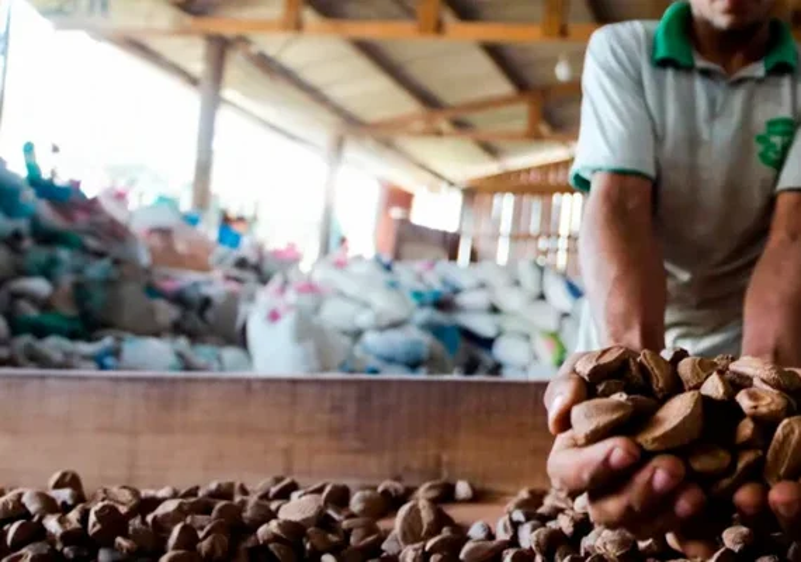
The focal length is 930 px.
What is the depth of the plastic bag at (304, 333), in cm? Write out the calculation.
Opposite edges: (247, 342), (349, 342)
Actual span: about 31.7 cm
Apparent span = 349 - 247 = 102 px
Depth = focal length * actual span / apparent span = 930 * 31.7 / 102 = 289.0 cm
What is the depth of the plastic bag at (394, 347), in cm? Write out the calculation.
Opposite edges: (361, 336), (430, 352)
Actual span: about 24.3 cm
Apparent span = sqrt((430 - 361)^2 + (352 - 336)^2) = 71 px
Depth = focal length * actual span / apparent span = 930 * 24.3 / 71 = 318.3 cm
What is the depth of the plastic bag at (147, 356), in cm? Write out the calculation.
Opposite edges: (119, 360), (182, 363)
Actual span: about 17.8 cm
Apparent span = sqrt((182 - 119)^2 + (363 - 360)^2) = 63 px
Depth = focal length * actual span / apparent span = 930 * 17.8 / 63 = 262.8 cm
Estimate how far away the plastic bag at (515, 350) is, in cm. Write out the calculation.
Opposite edges: (491, 352), (533, 352)
Actual span: about 15.5 cm
Apparent span = 533 - 491 = 42 px
Depth = focal length * actual span / apparent span = 930 * 15.5 / 42 = 343.2 cm
